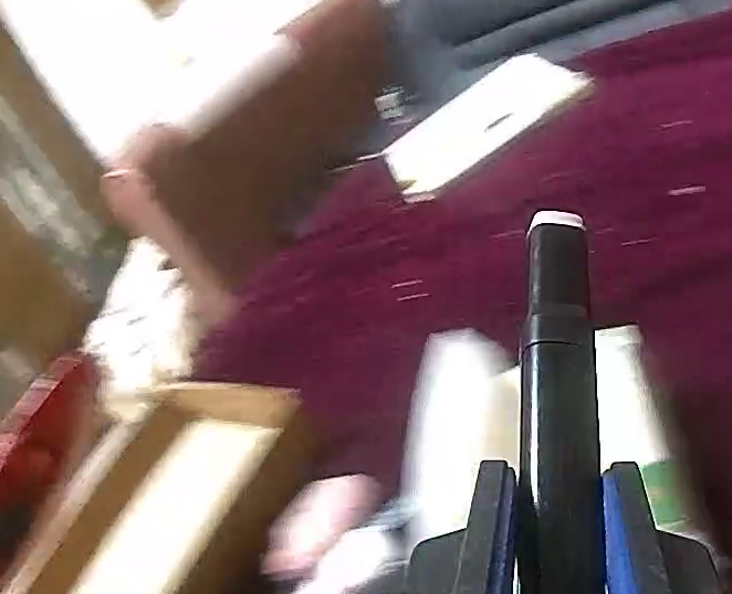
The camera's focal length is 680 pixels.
Question: Is the spot at 681,345 out past 50 cm from the camera?
A) No
B) Yes
Answer: A)

Question: Is the spot at 393,401 out past 80 cm from the camera?
A) Yes
B) No
Answer: B)

Question: Is the spot at 451,96 out past 300 cm from the camera?
A) No
B) Yes
Answer: A)

Question: Is the spot at 379,191 out past 30 cm from the camera?
A) Yes
B) No
Answer: A)

Question: Is the spot at 341,159 out past 400 cm from the camera?
A) No
B) Yes
Answer: A)

